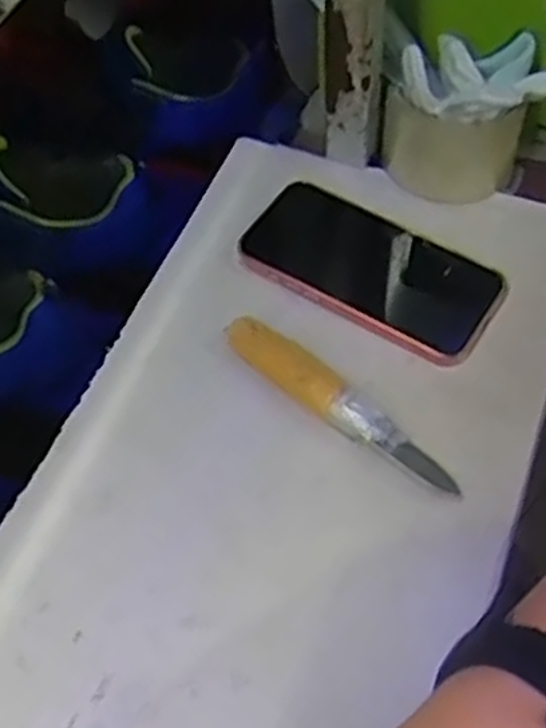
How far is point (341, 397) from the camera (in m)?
0.503
